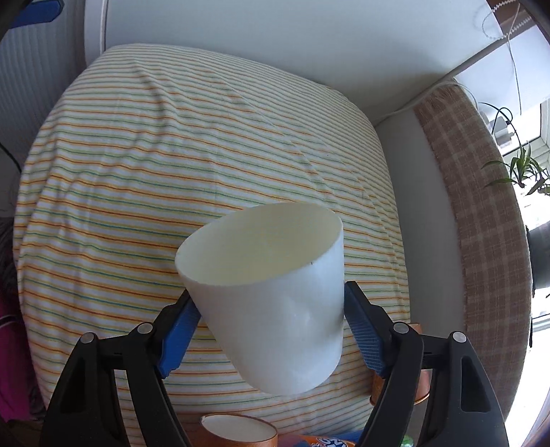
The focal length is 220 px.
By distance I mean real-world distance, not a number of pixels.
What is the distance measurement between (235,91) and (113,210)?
17.2 cm

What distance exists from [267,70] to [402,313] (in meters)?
0.37

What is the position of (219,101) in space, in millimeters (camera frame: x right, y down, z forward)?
(-55, -122, 191)

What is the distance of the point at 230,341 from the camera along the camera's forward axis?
3.24 inches

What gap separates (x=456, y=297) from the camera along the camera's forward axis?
0.835 ft

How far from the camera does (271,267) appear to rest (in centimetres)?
7.1

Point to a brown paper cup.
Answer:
(238,435)

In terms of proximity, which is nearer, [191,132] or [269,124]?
[191,132]

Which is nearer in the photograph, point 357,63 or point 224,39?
point 224,39

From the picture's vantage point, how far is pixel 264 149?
0.20 meters

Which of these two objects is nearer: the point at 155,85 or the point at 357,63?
the point at 155,85

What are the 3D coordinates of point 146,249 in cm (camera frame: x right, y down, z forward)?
(-8.7, 1.7, 13.0)

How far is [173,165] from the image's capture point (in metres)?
0.15

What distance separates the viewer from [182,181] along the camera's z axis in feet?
0.51

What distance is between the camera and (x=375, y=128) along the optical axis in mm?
456

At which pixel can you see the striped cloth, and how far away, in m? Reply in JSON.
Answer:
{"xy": [170, 166], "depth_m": 0.153}

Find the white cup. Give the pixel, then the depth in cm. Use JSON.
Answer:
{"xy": [278, 310], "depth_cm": 7.0}

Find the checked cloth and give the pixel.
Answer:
(475,220)

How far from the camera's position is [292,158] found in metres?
0.21

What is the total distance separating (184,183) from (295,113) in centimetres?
15.8

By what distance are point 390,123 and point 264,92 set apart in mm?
344
